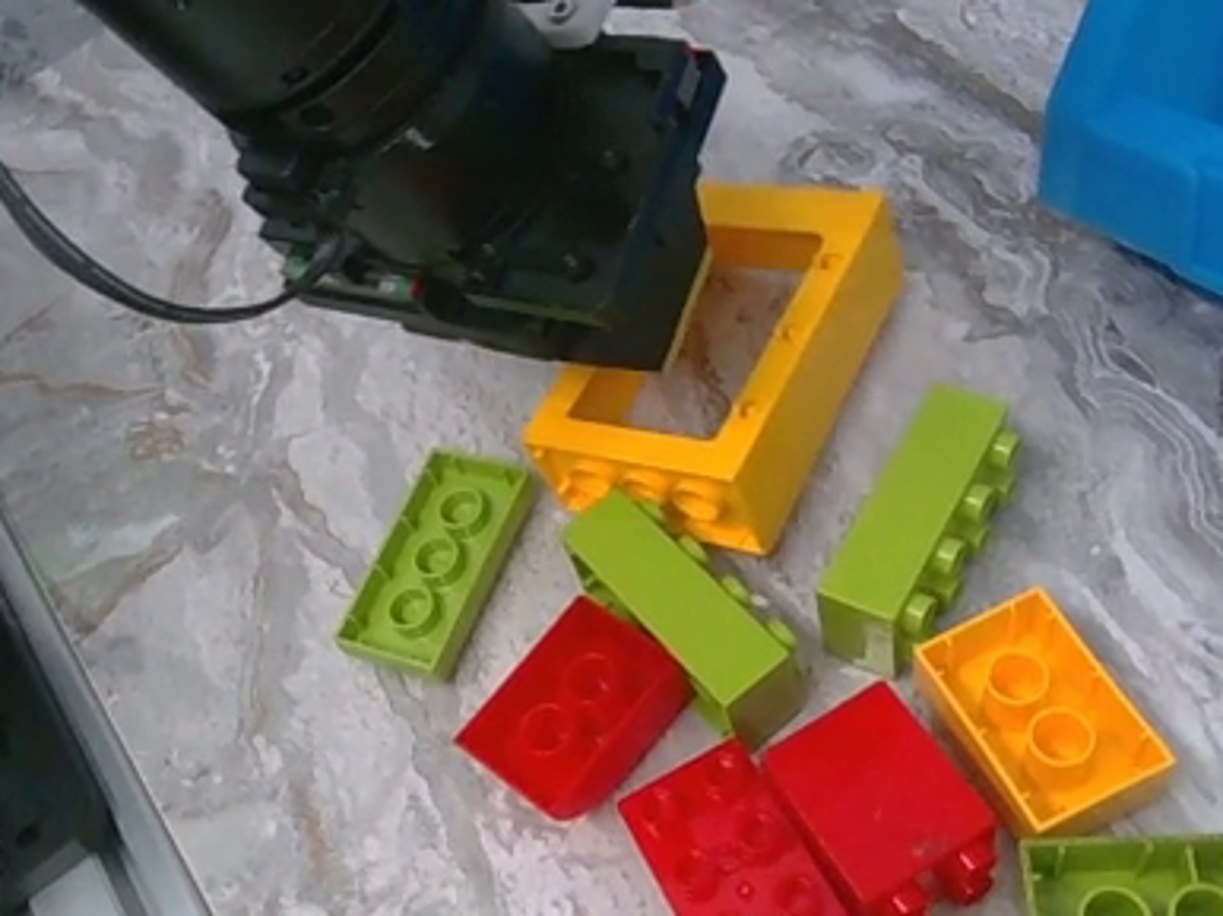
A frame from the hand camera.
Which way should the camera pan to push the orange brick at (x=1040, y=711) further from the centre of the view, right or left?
Left.
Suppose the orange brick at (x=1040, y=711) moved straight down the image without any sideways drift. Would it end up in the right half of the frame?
Yes.
